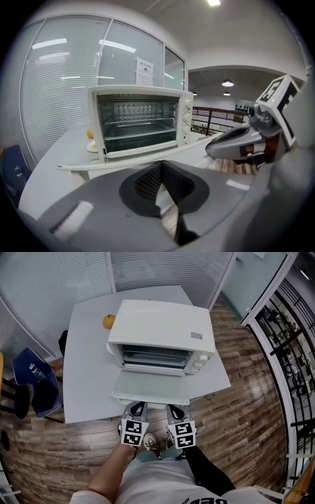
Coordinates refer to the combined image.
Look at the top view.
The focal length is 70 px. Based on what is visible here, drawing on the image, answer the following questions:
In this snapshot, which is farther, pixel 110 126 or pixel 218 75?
pixel 218 75

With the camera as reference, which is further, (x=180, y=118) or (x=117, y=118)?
(x=117, y=118)

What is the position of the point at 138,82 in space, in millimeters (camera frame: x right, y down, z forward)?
(-286, -630, 989)

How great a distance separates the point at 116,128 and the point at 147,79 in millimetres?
1018

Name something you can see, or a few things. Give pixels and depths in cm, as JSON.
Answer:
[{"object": "oven", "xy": [140, 122], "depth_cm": 48.3}]

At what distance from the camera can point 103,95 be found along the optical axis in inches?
7.68

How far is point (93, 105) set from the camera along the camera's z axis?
178mm

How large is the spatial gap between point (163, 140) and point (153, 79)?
3.781 ft

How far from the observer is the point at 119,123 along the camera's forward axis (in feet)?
1.385

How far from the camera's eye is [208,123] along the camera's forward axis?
1768 mm

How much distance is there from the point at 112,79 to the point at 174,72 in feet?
4.749

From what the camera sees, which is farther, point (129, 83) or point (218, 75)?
point (218, 75)

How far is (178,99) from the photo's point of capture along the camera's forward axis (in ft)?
1.012

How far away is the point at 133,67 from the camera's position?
0.874 metres

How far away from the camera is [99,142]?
0.211 meters

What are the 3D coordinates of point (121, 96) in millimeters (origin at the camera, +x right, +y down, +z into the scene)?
(-128, -99, 230)

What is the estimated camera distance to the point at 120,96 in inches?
9.19

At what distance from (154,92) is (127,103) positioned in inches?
10.07
